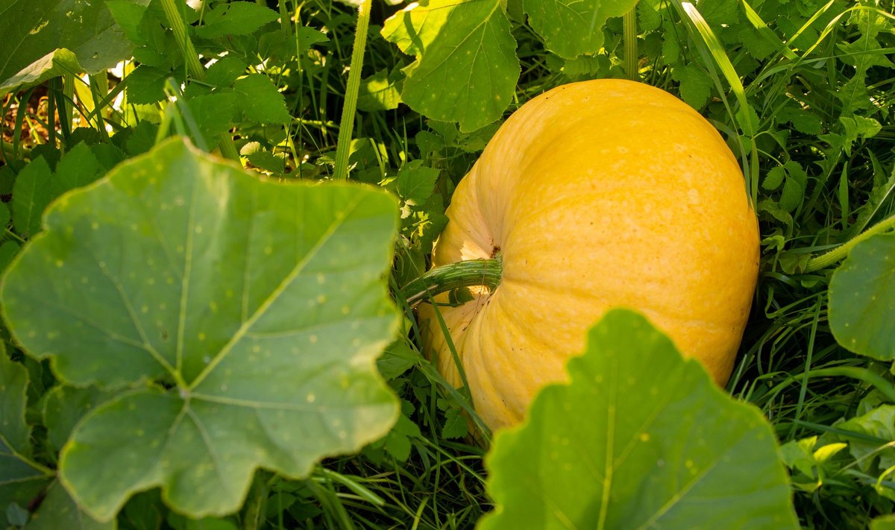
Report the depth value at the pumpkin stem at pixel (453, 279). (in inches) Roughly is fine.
roughly 44 in
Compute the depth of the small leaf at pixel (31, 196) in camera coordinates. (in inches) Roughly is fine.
roughly 37 in
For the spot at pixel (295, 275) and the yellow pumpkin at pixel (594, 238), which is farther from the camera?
the yellow pumpkin at pixel (594, 238)
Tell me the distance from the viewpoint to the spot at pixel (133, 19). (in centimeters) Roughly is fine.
roughly 104 cm
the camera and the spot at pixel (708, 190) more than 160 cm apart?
no
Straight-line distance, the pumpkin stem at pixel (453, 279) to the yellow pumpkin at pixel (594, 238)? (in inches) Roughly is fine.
roughly 7 in
